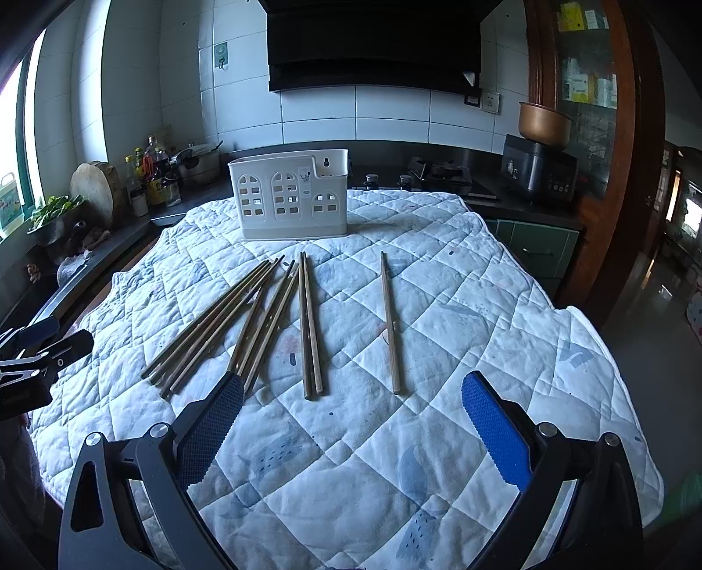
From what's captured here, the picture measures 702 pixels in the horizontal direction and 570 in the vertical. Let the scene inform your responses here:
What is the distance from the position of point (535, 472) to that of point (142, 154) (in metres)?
1.289

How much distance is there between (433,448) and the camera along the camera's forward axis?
0.169m

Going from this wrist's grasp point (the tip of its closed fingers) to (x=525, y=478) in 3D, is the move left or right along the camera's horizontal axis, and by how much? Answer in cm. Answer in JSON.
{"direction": "right", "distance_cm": 4.8}

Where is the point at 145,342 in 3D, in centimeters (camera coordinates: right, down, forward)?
(-24.4, 5.3, 25.3)

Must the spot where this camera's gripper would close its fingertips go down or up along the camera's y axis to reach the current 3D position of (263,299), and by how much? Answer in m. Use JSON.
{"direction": "up", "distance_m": 0.035}

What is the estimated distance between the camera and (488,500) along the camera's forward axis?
13.1 centimetres

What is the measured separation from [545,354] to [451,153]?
3.621 ft

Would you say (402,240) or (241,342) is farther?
(402,240)

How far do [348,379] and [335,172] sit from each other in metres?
0.346

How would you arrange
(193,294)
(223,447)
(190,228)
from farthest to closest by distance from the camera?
(190,228) > (193,294) > (223,447)

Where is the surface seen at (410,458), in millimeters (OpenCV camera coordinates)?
(43, 113, 164)

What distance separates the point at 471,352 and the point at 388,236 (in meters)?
0.262

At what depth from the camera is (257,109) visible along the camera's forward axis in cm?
93.7

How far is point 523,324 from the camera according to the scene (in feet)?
0.872

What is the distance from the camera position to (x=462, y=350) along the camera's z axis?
24.6cm

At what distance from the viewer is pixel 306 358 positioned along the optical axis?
0.780 ft

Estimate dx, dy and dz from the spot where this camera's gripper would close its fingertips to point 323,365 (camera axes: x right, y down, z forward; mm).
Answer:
(-25, 23, 107)

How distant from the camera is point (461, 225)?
483 mm

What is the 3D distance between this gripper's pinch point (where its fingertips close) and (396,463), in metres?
0.091

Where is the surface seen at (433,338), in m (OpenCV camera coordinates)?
(0.084, 0.040, 0.260)

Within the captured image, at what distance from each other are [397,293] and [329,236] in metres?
0.179

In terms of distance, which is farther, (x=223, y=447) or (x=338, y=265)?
(x=338, y=265)

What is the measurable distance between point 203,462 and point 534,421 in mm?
233

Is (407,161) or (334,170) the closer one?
(334,170)

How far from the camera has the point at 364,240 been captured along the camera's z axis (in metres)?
0.432

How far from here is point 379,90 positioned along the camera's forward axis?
893 mm

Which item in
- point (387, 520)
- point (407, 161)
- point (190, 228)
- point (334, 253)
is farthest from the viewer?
point (407, 161)
